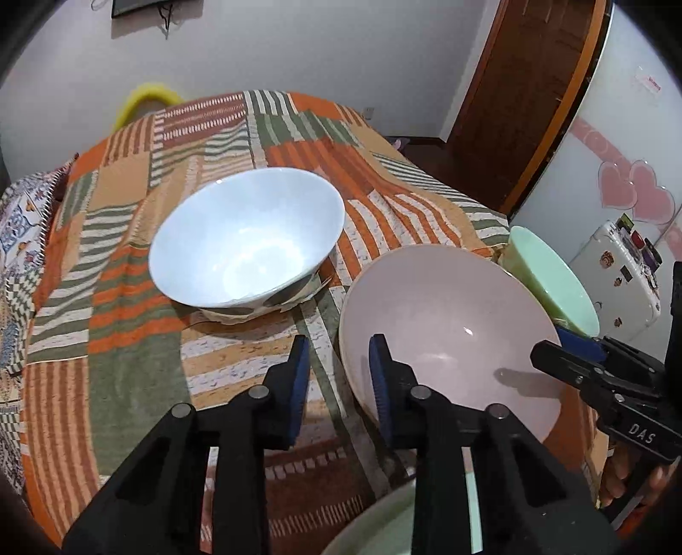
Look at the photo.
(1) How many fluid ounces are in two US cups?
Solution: 16 fluid ounces
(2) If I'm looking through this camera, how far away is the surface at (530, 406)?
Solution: ~12.0 cm.
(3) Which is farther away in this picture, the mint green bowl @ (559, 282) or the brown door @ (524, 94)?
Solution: The brown door.
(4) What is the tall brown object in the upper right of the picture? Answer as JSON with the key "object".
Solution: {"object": "door"}
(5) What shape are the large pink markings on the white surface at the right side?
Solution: Hearts
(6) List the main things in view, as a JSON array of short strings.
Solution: ["white bowl", "pink bowl", "green bowl at right", "pale green bowl at bottom", "patchwork cloth", "black gripper", "brown door", "yellow curved object"]
